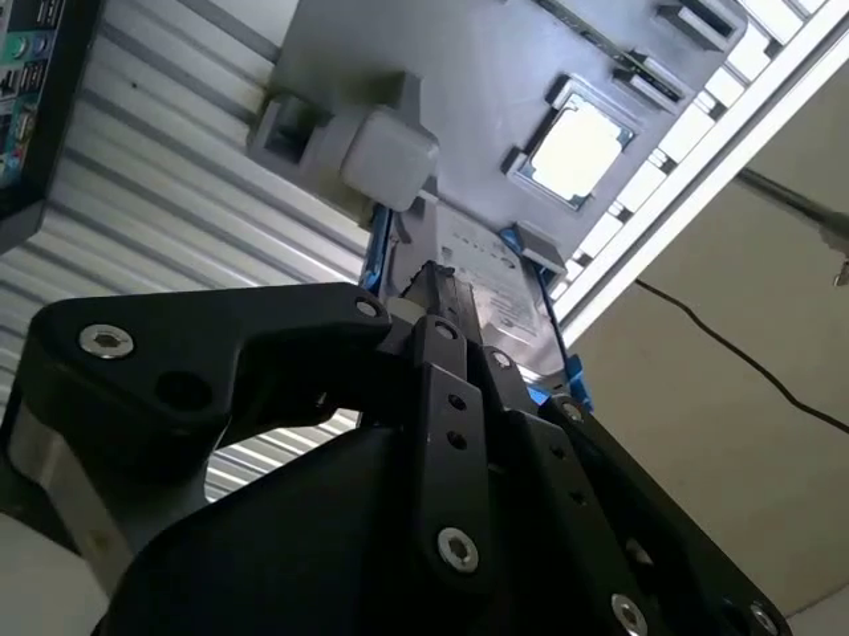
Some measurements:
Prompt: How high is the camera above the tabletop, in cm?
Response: about 32.4 cm

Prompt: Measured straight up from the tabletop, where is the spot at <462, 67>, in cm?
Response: about 0.0 cm

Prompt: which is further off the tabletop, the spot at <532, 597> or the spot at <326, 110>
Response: the spot at <532, 597>

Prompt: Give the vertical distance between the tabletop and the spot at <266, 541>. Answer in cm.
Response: about 28.6 cm

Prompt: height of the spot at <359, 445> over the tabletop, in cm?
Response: about 26.3 cm

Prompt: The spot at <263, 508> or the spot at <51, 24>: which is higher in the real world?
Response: the spot at <263, 508>

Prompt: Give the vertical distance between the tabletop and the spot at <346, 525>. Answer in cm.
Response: about 28.0 cm

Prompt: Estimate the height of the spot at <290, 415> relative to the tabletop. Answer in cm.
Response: about 24.7 cm

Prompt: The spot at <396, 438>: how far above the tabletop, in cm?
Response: about 25.9 cm

